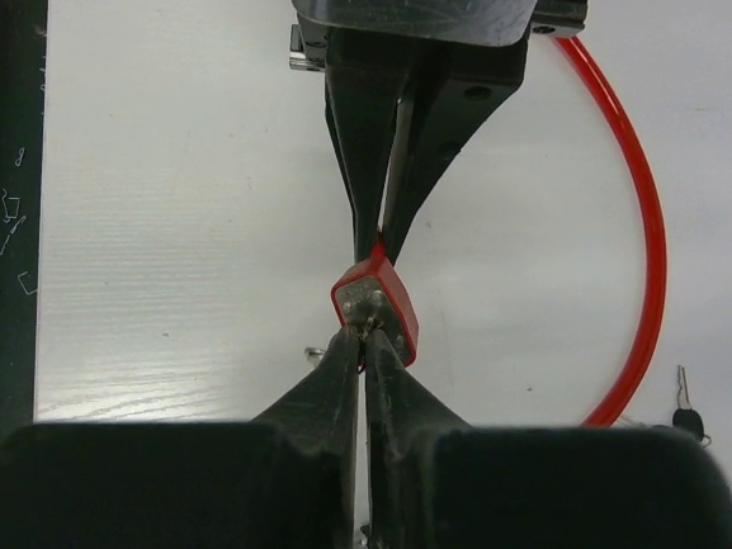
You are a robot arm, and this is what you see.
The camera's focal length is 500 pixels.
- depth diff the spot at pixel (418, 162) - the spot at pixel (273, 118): -15.8 centimeters
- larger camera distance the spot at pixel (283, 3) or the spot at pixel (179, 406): The spot at pixel (283, 3)
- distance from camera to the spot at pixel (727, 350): 37.6 centimeters
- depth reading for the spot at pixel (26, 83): 30.7 centimeters
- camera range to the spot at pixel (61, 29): 31.3 centimeters
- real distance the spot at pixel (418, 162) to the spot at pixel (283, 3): 25.1 centimeters
